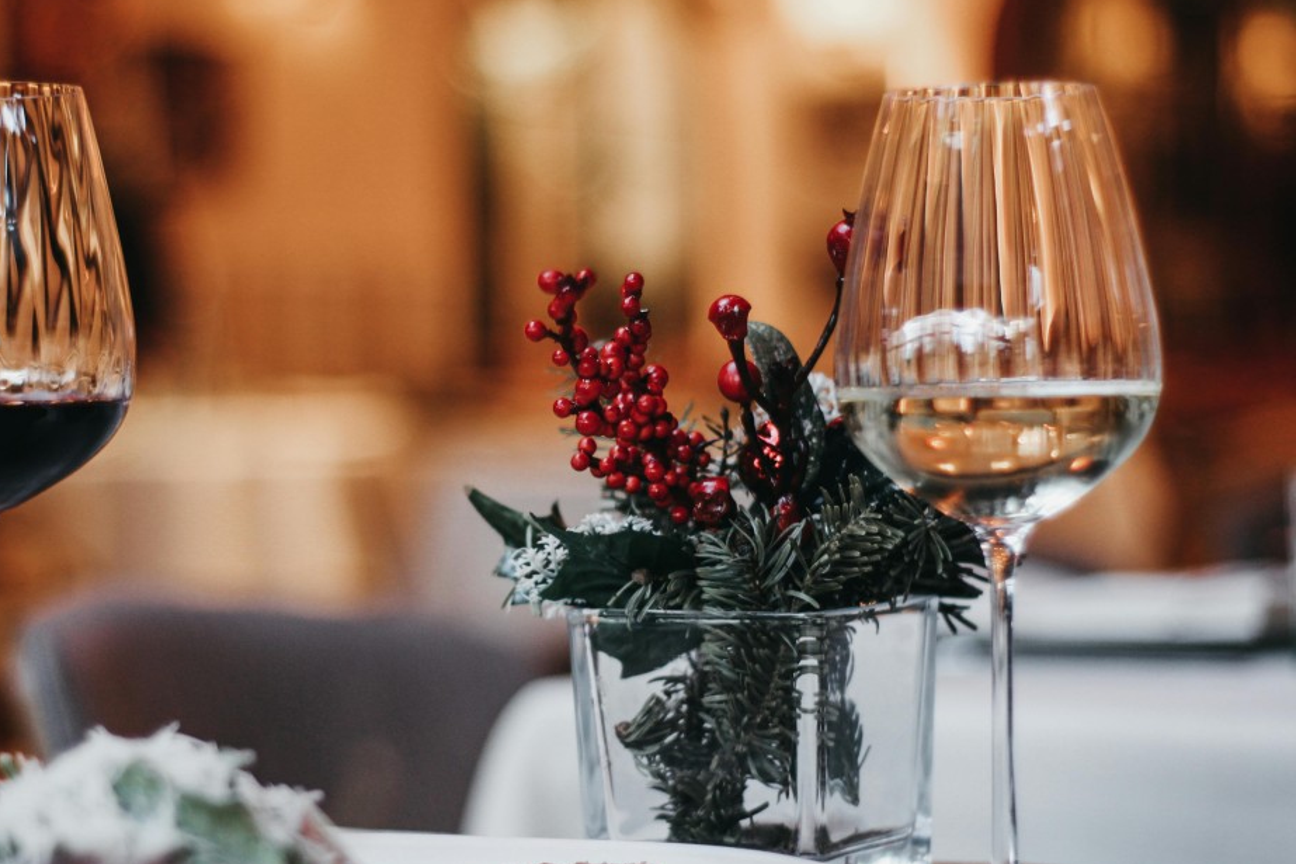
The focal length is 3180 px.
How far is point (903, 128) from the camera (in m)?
0.882
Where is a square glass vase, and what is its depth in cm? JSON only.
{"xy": [764, 731], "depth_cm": 90.8}
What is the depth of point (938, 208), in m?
0.868
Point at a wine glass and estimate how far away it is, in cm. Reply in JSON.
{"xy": [996, 323], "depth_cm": 86.2}
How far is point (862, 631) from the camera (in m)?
0.911
